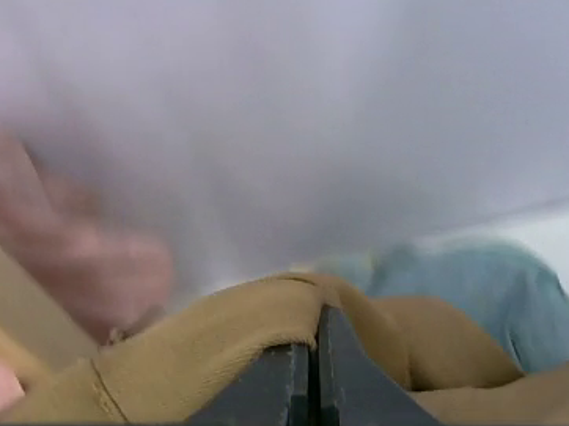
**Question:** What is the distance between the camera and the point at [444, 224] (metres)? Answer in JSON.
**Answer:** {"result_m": 0.729}

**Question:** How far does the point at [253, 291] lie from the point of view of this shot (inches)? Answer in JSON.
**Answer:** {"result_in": 5.4}

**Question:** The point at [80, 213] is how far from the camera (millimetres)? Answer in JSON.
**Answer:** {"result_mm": 575}

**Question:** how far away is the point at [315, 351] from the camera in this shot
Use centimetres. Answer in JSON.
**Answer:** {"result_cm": 11.1}

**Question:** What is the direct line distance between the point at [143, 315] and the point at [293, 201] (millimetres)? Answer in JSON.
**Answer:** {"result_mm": 235}

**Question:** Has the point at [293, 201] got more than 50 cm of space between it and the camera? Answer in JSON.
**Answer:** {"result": true}

